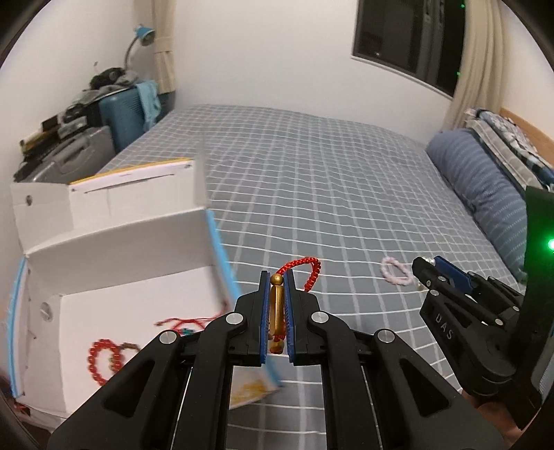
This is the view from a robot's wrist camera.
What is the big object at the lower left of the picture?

An open white box.

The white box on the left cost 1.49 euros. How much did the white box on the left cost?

The white box cost 1.49 euros.

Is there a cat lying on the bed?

No, there isn't.

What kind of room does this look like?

A bedroom.

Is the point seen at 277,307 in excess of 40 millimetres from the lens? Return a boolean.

True

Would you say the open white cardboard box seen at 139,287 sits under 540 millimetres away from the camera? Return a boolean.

True

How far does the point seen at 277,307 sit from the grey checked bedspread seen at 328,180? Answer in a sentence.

In the real scene, the grey checked bedspread seen at 328,180 and the point seen at 277,307 are separated by 575 millimetres, point to point.

